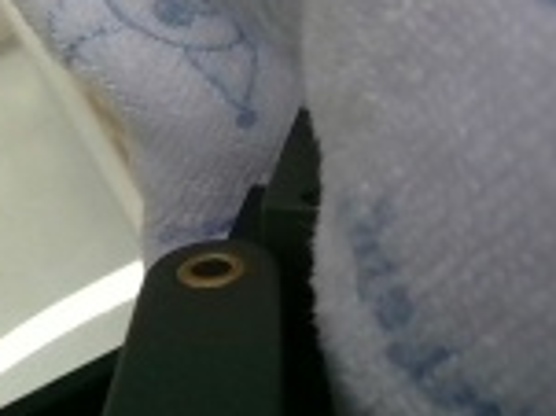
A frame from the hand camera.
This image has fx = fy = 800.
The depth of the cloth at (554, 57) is 6 centimeters.
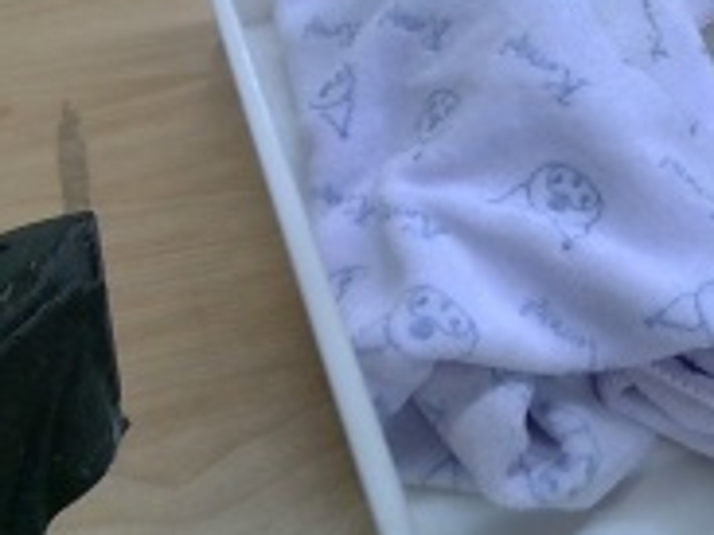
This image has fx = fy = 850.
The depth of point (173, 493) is 23 centimeters.
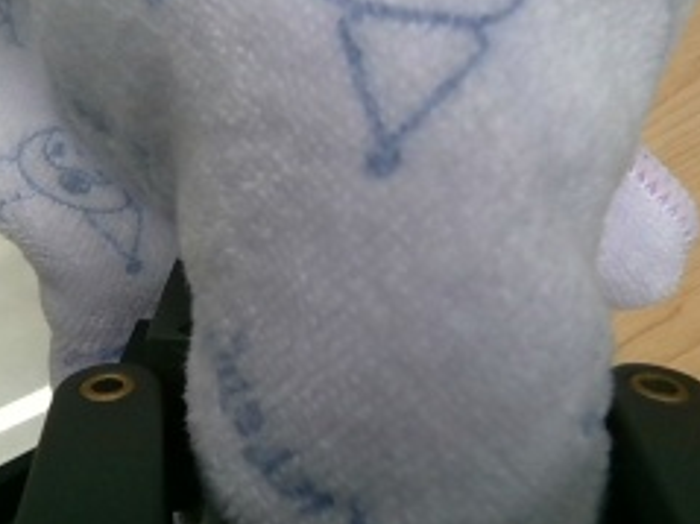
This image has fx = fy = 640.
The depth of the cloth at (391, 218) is 6 centimeters.
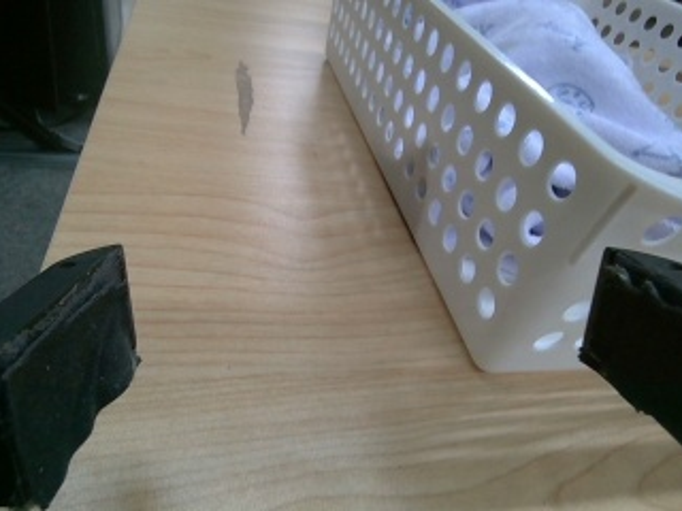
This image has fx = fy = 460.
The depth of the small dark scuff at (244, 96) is 26 centimeters.
